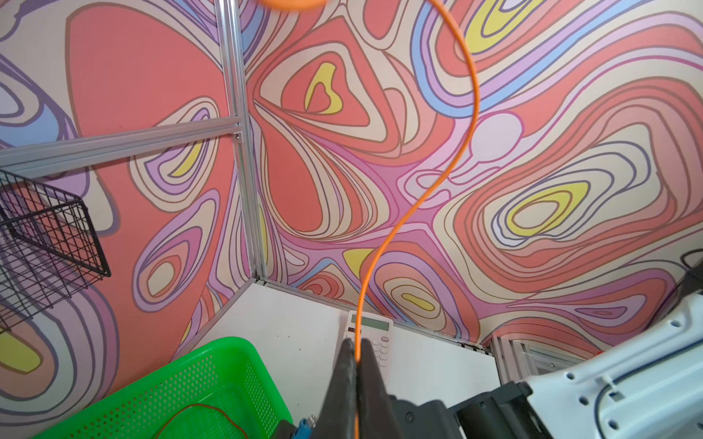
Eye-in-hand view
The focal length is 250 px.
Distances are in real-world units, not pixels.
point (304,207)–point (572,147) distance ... 0.592 m.
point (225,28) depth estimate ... 0.531 m.
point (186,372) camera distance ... 0.458 m.
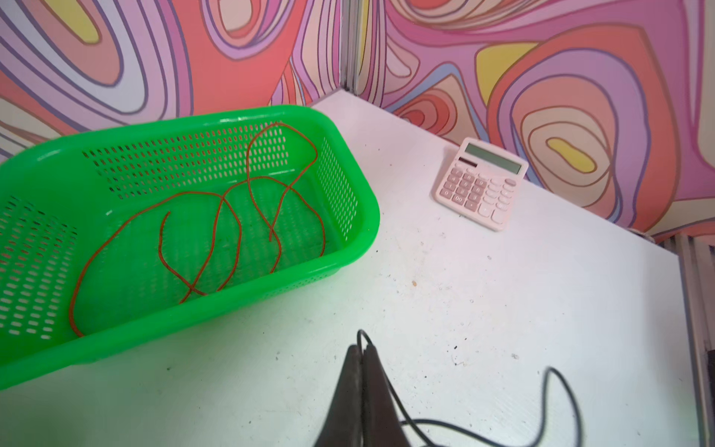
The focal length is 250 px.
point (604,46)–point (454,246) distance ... 0.350 m.
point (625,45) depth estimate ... 0.352 m.
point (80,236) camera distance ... 0.307 m.
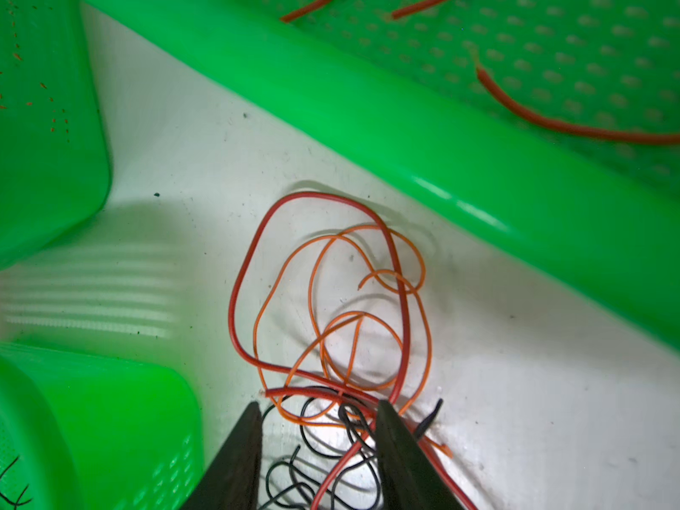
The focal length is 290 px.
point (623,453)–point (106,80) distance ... 0.372 m.
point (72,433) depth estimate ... 0.099 m.
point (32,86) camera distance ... 0.156 m.
